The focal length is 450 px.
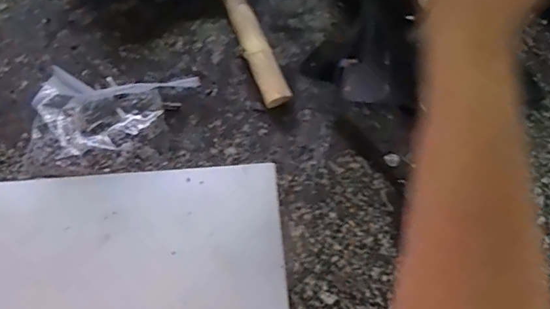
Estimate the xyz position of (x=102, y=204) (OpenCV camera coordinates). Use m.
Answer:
(-0.142, 0.041, 0.361)

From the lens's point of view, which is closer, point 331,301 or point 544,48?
point 331,301

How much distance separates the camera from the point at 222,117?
0.423 m

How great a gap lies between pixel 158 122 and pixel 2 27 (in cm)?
20.8

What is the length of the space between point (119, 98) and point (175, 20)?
0.108m

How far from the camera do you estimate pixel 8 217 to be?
0.354 metres

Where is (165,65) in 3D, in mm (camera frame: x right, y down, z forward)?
(-109, -88, 438)

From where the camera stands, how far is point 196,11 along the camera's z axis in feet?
1.486

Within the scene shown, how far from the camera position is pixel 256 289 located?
349mm

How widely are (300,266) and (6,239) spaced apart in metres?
0.239

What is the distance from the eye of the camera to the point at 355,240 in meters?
0.393

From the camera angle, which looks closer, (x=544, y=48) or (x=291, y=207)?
(x=291, y=207)

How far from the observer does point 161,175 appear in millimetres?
372

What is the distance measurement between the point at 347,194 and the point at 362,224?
0.029 metres

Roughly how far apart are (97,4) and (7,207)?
0.734 ft

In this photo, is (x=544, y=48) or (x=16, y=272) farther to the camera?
(x=544, y=48)

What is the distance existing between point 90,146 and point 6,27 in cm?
18.5

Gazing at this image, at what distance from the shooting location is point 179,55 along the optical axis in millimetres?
443

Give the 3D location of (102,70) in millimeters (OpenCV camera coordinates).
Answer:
(-170, -83, 432)

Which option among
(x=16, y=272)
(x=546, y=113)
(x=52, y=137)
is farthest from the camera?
(x=546, y=113)

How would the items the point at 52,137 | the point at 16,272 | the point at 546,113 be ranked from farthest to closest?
1. the point at 546,113
2. the point at 52,137
3. the point at 16,272

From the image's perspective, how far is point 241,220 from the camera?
14.40 inches

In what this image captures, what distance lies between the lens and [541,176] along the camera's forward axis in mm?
422
